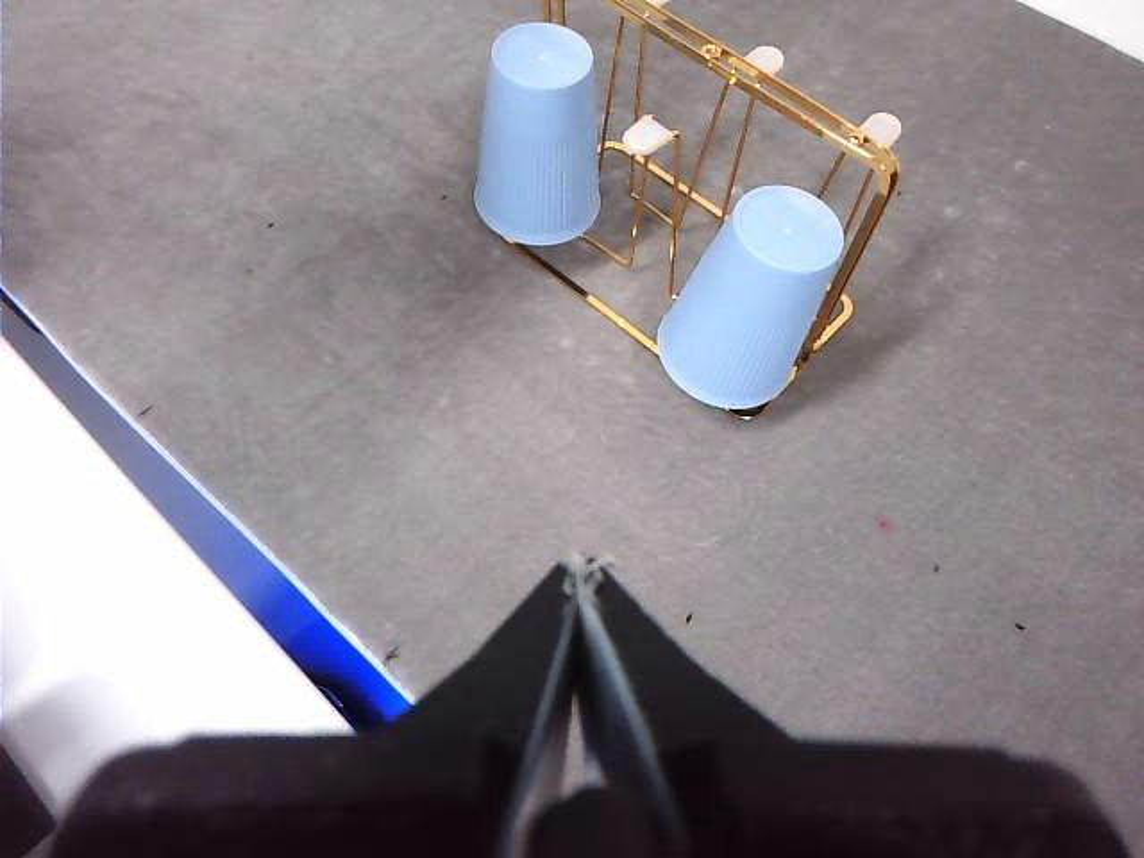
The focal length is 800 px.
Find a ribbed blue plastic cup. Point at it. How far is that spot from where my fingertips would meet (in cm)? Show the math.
Where the fingertips would meet: at (585, 581), depth ≈ 13.4 cm
Ribbed blue plastic cup: at (538, 170), depth ≈ 45.8 cm
Ahead = object depth − fingertip depth = 45.8 − 13.4 = 32.4 cm
Right of the fingertips ≈ -2.7 cm
Down from the fingertips ≈ -17.1 cm
Straight-line distance = √(ahead² + right² + down²) = √(32.4² + (-2.7)² + (-17.1)²) = 36.7 cm
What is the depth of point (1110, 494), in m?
0.496
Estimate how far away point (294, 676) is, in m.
0.426
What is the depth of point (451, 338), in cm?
52.3
